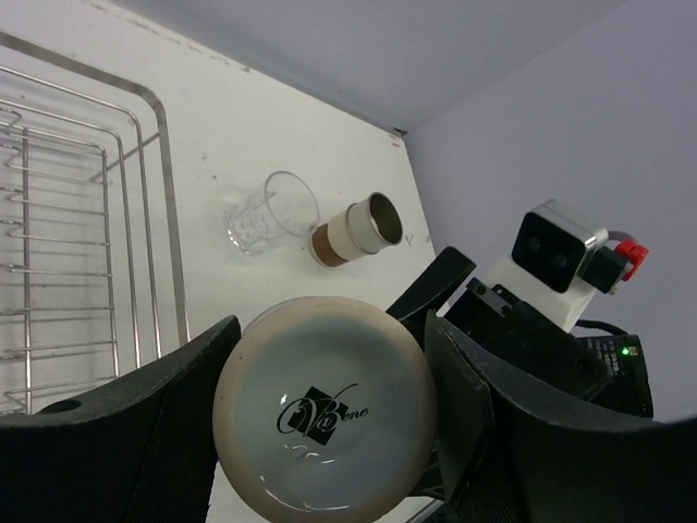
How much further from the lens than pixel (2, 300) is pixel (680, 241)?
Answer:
0.365m.
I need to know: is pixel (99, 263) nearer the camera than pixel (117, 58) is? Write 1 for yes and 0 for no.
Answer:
1
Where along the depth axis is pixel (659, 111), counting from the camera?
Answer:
0.722m.
